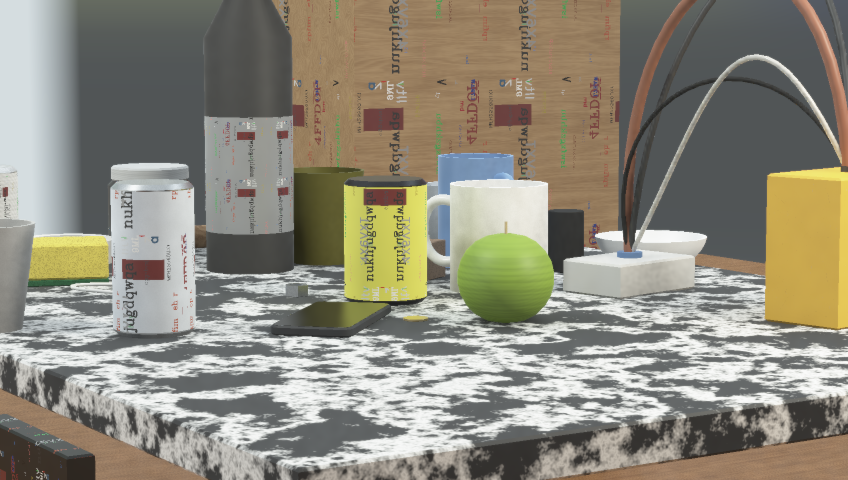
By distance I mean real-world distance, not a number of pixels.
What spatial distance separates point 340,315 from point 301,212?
1.314 ft

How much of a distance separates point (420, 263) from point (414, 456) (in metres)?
0.60

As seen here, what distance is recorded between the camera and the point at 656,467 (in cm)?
438.4

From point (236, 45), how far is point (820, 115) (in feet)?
1.94

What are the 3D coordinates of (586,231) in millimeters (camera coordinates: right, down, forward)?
(362, -19, 4416)

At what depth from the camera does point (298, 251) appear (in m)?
2.04

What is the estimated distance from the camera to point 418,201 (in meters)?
1.75

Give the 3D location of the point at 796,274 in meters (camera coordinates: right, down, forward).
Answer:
(0.306, 0.028, 1.629)

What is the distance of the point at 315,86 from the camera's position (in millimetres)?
4194

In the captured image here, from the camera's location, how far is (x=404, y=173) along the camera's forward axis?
4143 mm

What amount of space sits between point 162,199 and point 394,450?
0.46 meters

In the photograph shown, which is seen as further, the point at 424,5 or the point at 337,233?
the point at 424,5

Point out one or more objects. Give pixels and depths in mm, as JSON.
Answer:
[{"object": "nut", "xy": [296, 290], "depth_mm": 1800}, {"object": "can", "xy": [385, 239], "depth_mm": 1735}]

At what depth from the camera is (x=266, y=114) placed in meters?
1.95

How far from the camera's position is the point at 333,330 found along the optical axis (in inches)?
61.91

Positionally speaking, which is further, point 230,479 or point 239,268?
point 239,268

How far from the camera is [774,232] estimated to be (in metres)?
1.64

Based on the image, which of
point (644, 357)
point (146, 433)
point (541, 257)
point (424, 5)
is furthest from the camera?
point (424, 5)
